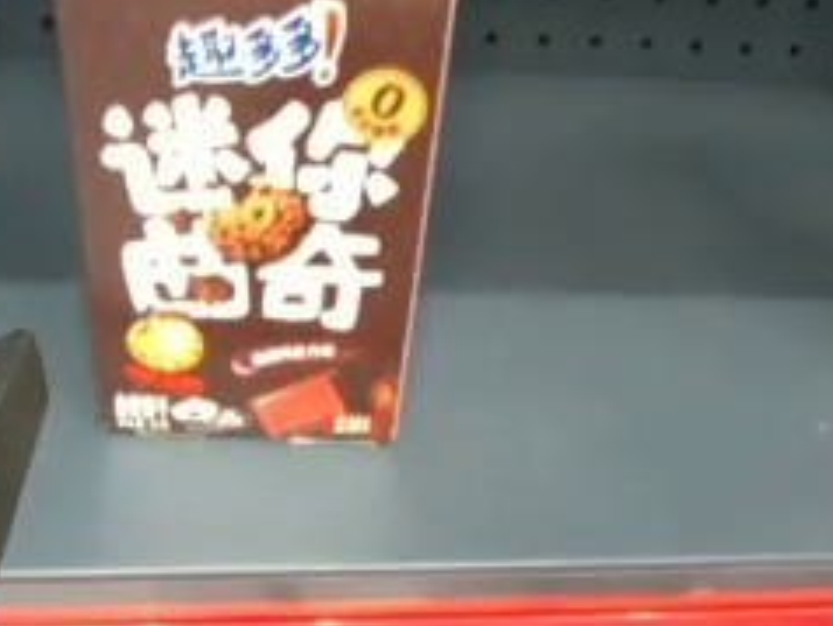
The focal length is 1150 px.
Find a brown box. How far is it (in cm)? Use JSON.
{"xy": [253, 12], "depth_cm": 25.8}
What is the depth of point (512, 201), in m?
0.46
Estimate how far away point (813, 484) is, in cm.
36.8
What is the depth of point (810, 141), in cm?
51.4
